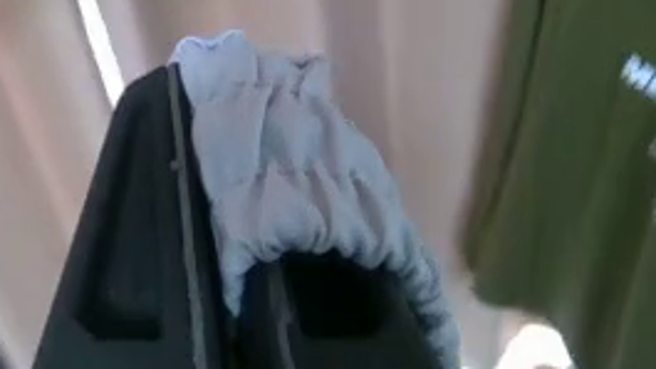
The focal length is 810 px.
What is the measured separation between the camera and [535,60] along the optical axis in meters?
0.63

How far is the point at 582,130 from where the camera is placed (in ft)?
2.02

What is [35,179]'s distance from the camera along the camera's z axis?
0.81 meters

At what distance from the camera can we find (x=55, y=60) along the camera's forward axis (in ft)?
2.26

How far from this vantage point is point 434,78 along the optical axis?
816mm

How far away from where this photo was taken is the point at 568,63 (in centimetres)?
59.4

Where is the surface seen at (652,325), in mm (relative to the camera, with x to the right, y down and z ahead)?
(217, 96, 622)

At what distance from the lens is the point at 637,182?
59.0cm

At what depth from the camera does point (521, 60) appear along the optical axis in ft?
2.15

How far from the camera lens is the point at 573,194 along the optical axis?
0.66m

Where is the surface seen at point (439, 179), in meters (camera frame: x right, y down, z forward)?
(0.115, -0.008, 0.923)
